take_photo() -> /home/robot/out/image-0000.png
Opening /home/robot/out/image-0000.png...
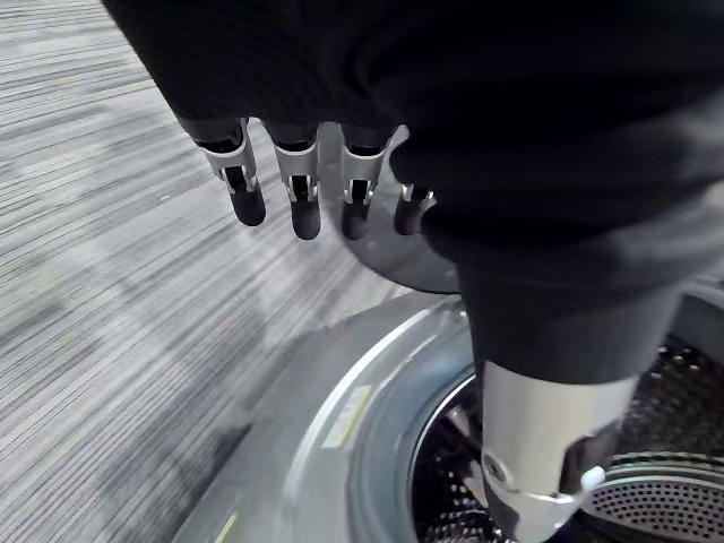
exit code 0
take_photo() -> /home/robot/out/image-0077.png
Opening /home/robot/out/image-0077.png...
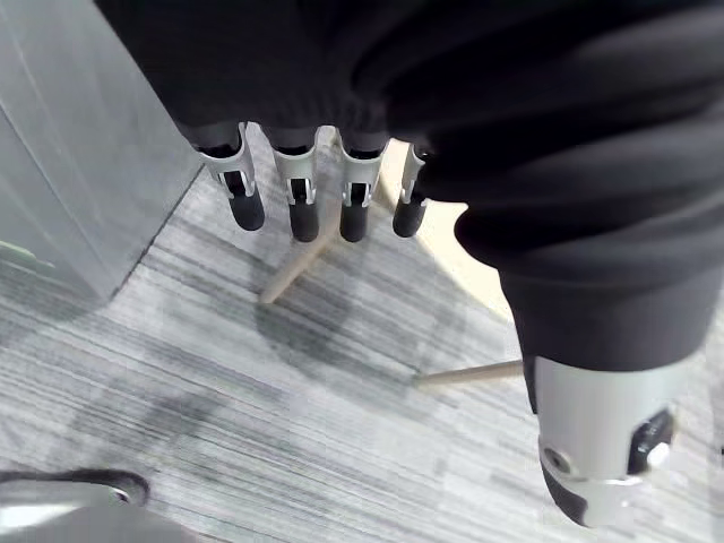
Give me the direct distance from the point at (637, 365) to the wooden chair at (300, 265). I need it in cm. 55.6 cm
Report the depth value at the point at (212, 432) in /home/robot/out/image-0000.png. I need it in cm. 52.3 cm
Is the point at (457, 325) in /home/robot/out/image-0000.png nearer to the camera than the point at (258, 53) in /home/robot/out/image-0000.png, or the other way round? the point at (258, 53) in /home/robot/out/image-0000.png
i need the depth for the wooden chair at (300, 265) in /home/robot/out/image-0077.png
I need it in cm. 59.0 cm
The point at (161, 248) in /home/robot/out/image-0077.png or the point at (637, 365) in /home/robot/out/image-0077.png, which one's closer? the point at (637, 365) in /home/robot/out/image-0077.png
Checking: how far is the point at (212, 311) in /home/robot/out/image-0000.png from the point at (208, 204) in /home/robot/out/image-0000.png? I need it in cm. 21.4 cm
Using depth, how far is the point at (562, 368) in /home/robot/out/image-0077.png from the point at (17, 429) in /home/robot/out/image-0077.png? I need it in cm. 62.3 cm
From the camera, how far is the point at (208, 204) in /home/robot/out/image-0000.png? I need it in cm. 65.1 cm
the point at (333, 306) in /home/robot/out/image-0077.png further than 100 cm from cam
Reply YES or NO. NO
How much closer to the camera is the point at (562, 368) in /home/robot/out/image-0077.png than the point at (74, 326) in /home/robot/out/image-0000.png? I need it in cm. 38.6 cm
